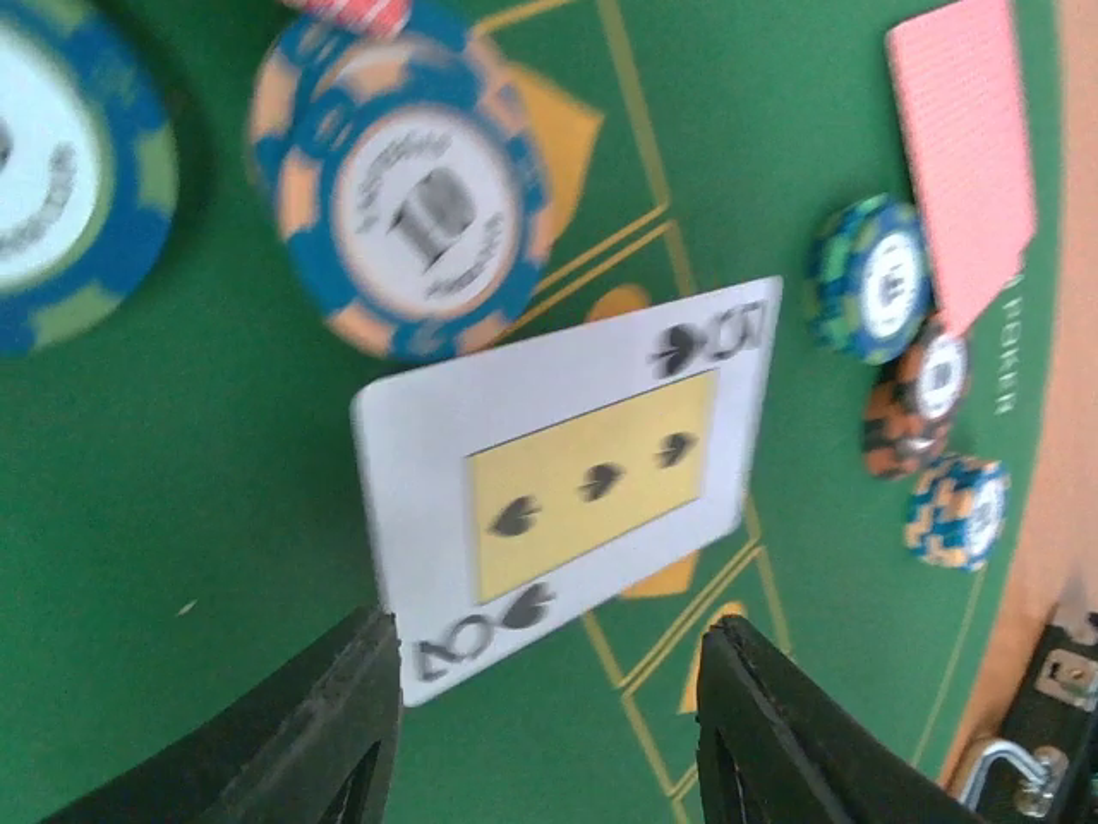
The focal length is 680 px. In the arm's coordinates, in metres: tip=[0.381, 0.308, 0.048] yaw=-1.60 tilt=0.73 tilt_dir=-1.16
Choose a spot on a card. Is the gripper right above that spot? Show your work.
Card: at (542, 471)
Spot straight below the gripper: (450, 580)
Gap right in the image ≈ 0.020 m
Gap up in the image ≈ 0.017 m
Image right, in the arm's axes = (cos(yaw), sin(yaw)) = (cos(-1.60), sin(-1.60)) = (-0.029, -1.000)
Image up, in the arm's axes = (-sin(yaw), cos(yaw)) = (1.000, -0.029)
Move = gap right * image right + gap up * image up = 0.020 * (-0.029, -1.000) + 0.017 * (1.000, -0.029) = (0.016, -0.020) m
Goal = tip + move = (0.381, 0.308) + (0.016, -0.020) = (0.397, 0.288) m
Length of the move = sqrt(0.016^2 + (-0.020)^2) = 0.026 m
Lined up (within 0.02 m)? 0.026 >= 0.02, so no
